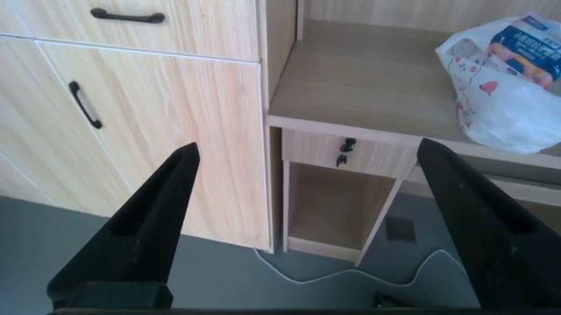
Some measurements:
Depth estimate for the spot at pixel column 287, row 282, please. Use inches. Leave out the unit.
38.9
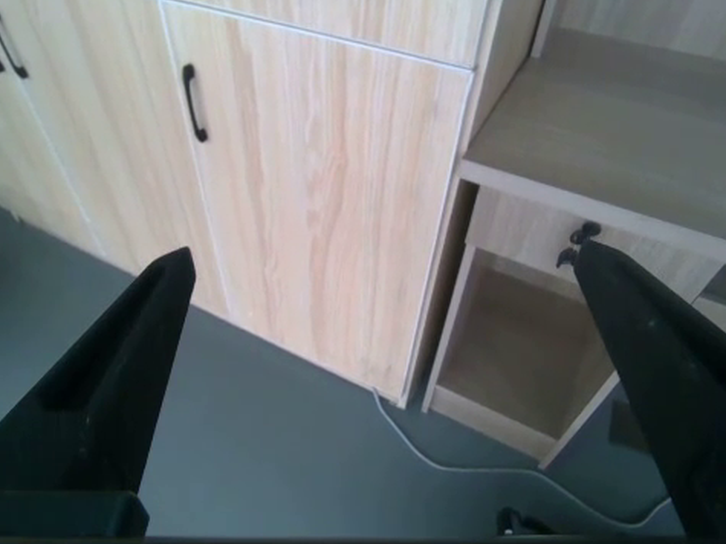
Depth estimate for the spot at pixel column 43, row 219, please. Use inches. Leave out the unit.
48.6
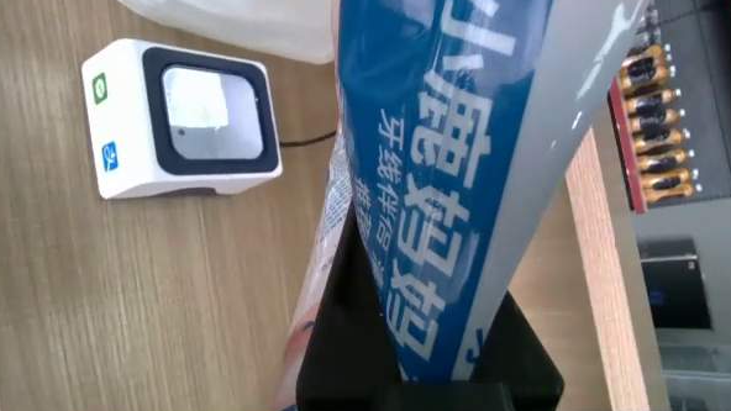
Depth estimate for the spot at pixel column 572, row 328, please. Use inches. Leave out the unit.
13.1
